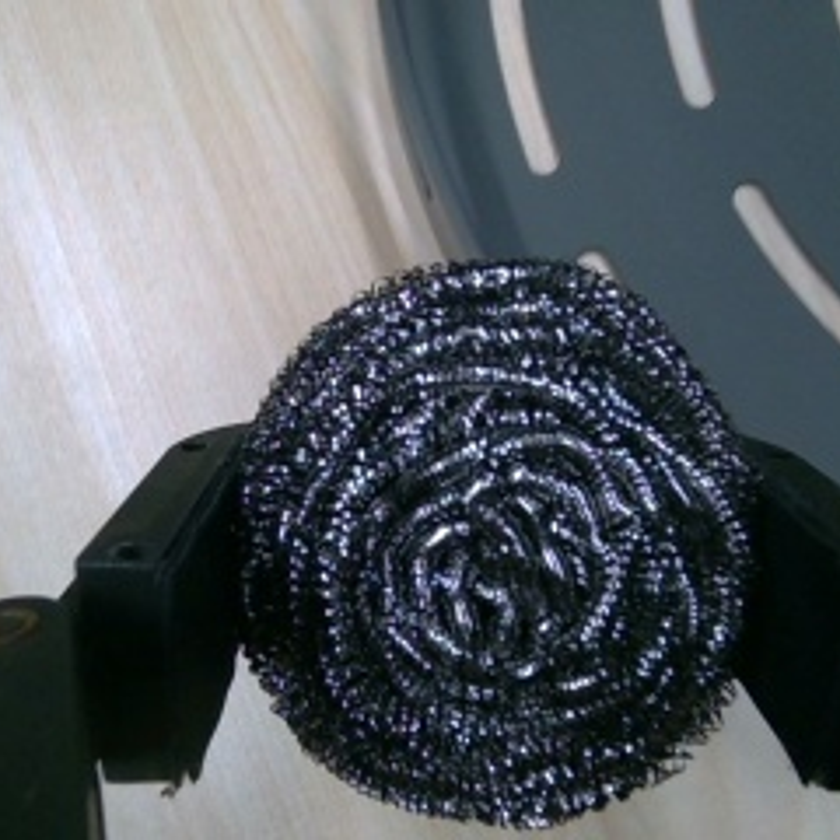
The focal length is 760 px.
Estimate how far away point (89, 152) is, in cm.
18.4
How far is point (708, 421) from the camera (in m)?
0.069
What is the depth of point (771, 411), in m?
0.175
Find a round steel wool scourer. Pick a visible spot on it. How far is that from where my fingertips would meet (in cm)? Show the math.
Where the fingertips would meet: at (457, 478), depth ≈ 11.2 cm
Round steel wool scourer: at (498, 481), depth ≈ 6.5 cm
Ahead = object depth - fingertip depth = 6.5 - 11.2 = -4.7 cm
Right of the fingertips ≈ 0.0 cm
Down from the fingertips ≈ -0.3 cm
Distance = sqrt(ahead^2 + right^2 + down^2) = sqrt((-4.7)^2 + 0.0^2 + (-0.3)^2) = 4.7 cm
